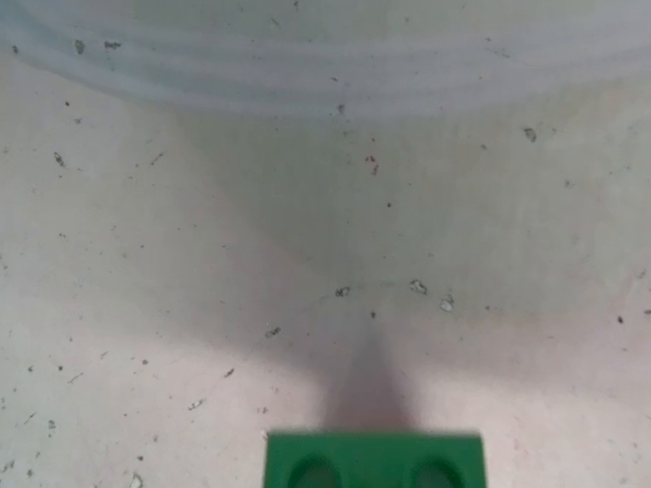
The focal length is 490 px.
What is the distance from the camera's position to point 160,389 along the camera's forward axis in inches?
5.76

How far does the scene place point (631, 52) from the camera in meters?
0.120

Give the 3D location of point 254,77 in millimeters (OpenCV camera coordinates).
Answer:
(-19, -42, 135)

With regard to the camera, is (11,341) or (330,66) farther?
(11,341)

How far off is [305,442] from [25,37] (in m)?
0.135

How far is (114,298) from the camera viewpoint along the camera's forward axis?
0.146 m

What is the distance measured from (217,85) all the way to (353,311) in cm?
6.9

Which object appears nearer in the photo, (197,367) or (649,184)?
(649,184)

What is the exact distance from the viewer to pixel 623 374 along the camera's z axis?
12.5cm

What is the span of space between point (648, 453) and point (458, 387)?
0.055 meters

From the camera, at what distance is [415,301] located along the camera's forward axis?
0.133 m

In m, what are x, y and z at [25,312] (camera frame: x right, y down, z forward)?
(-0.086, 0.019, 0.151)

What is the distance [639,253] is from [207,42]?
12.8 cm

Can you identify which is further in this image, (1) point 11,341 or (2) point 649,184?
(1) point 11,341

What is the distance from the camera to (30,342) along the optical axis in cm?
15.1

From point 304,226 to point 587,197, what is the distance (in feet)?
0.251

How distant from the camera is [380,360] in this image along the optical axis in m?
0.135

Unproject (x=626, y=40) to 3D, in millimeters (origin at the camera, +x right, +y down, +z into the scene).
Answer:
(78, -49, 120)

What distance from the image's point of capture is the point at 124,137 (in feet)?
0.466

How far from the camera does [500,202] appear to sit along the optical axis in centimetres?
12.7

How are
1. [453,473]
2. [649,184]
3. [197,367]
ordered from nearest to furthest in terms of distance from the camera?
[453,473]
[649,184]
[197,367]

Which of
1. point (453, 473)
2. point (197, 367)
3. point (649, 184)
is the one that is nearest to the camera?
point (453, 473)

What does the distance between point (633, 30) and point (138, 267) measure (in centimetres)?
14.6
